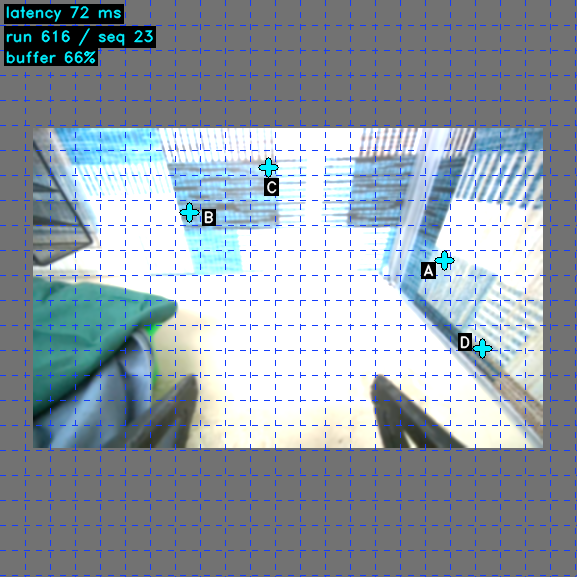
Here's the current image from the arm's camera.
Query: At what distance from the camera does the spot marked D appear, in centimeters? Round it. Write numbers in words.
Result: Twenty-nine centimetres.
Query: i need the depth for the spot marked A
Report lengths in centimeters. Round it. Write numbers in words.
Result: Thirty-six centimetres.
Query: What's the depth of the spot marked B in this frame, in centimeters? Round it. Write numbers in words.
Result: Forty-five centimetres.
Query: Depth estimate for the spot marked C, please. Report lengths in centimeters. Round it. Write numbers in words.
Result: Forty centimetres.
